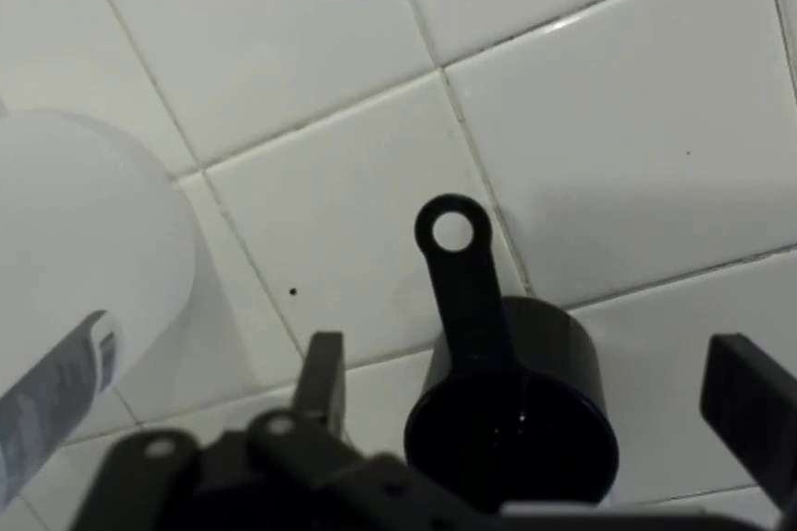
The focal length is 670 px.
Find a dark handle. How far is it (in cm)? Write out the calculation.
Position in the image: (461, 269)
Endpoints: (446, 195), (479, 372)
Size in pixels = √((479 − 446)² + (372 − 195)²) = 180 px
Physical size ≈ 6.1 cm
Depth = focal length × physical size / size in pixels = 670 × 6.1 / 180 = 22.7 cm
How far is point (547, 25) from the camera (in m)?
0.24
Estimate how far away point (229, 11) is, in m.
0.26
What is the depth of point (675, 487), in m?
0.31
